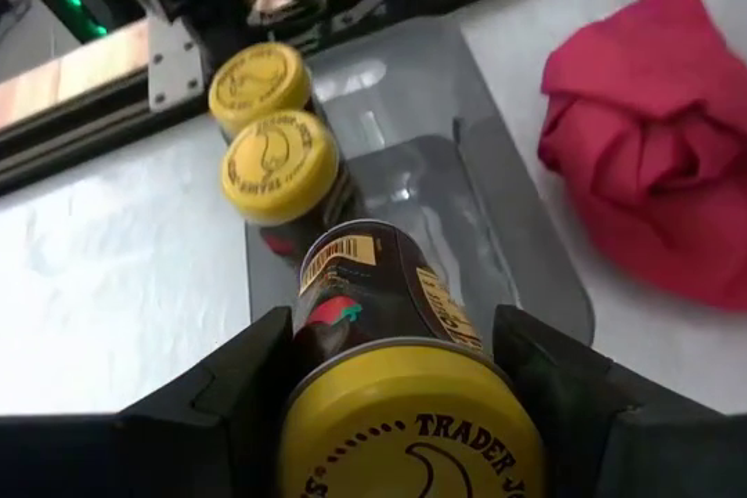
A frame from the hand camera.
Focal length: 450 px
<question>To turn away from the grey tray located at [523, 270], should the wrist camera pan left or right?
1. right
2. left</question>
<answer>2. left</answer>
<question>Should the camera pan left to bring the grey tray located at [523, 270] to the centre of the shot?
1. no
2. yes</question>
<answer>1. no</answer>
